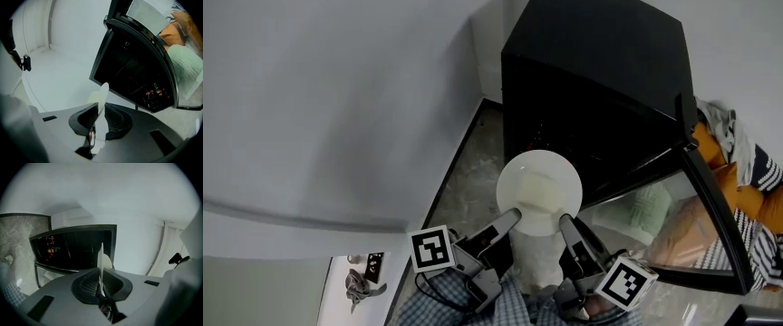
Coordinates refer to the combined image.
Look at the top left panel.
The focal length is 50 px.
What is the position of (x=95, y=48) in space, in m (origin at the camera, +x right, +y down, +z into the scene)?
(-0.081, -0.450, 0.612)

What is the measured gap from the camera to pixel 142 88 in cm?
46.8

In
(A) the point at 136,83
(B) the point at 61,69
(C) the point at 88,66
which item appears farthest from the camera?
(C) the point at 88,66

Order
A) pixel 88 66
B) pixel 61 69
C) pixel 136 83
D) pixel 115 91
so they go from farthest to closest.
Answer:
pixel 88 66, pixel 61 69, pixel 136 83, pixel 115 91

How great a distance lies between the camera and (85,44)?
612 millimetres

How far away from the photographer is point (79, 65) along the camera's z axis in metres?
0.796

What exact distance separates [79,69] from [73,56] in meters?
0.332

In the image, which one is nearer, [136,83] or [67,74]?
[136,83]

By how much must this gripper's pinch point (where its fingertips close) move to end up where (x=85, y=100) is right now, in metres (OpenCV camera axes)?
(-0.174, 0.179, 0.416)

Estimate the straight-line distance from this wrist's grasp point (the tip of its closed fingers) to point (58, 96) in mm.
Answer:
589

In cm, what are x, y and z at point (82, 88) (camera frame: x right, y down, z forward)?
(-24.7, 10.8, 58.5)

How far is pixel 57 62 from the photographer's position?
26.50 inches

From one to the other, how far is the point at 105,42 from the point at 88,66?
73.9 centimetres

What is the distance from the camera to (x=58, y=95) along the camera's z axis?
1.414 ft

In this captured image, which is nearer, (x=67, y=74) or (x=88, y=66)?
(x=67, y=74)

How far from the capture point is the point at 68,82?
56.7 cm

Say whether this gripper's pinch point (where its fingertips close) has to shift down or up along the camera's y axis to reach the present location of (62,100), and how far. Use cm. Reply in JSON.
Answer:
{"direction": "down", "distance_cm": 17.6}

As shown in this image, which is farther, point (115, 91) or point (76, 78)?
point (76, 78)

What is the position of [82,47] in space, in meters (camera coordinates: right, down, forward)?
(-0.303, -0.518, 0.652)

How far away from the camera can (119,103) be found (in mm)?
642

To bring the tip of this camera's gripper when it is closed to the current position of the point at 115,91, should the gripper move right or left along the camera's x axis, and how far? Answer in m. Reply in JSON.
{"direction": "right", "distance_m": 0.109}

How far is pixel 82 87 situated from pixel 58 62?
0.666m

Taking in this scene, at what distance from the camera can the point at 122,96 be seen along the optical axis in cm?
34.5

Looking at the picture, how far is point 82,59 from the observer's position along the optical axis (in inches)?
30.89

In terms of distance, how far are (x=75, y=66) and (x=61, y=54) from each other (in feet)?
1.847

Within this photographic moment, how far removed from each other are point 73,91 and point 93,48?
2.124 ft

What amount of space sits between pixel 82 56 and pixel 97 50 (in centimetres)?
30.7
